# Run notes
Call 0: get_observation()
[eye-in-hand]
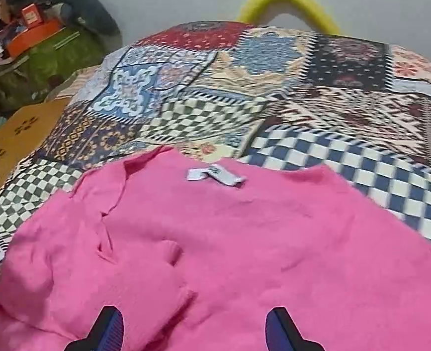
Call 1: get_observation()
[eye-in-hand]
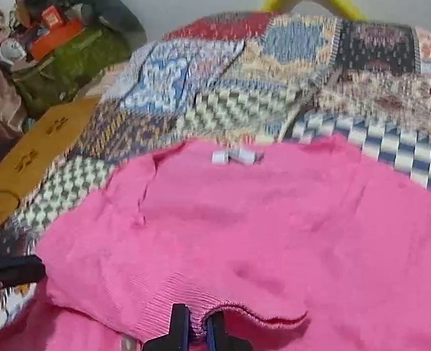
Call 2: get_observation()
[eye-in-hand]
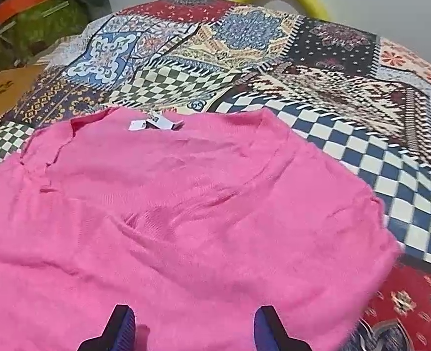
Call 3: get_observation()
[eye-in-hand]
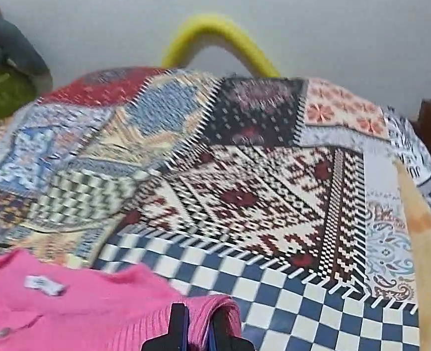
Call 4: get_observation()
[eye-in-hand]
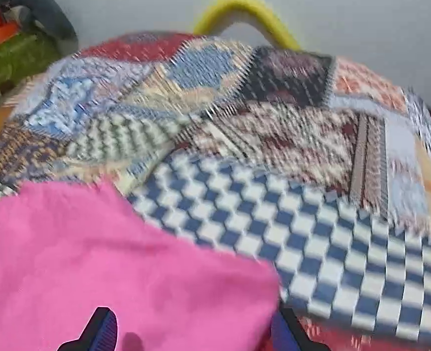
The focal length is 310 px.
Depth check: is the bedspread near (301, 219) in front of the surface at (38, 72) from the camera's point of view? Yes.
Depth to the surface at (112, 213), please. 20.8 cm.
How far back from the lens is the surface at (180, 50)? 57.6 cm.
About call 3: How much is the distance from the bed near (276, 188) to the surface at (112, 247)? 17.7 cm.
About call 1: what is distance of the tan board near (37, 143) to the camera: 73.6 cm.
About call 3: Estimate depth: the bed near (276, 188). 32.2 cm.
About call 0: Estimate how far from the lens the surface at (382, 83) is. 41.3 cm.
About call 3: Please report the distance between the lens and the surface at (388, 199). 27.9 cm.
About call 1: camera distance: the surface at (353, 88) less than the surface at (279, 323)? No.
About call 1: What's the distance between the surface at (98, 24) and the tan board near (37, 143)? 100.2 cm.
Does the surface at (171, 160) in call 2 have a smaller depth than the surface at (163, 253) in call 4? No.
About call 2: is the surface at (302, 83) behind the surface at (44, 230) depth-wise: Yes.
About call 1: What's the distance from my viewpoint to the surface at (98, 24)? 141.6 cm.
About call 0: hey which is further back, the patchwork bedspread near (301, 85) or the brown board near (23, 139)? The brown board.
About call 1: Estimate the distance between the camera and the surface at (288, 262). 16.7 cm.
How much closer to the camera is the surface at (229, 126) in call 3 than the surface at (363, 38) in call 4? 62.4 cm.
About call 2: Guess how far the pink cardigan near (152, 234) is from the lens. 15.0 cm.
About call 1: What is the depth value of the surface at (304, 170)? 23.0 cm.
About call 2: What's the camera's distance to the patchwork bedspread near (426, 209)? 16.9 cm.
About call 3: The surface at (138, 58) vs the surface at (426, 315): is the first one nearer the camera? No.
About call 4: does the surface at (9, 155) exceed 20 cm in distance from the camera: Yes.
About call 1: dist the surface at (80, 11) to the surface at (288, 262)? 159.6 cm.
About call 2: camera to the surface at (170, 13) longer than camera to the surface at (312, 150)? Yes.
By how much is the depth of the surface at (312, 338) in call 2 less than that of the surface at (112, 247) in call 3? 12.7 cm.
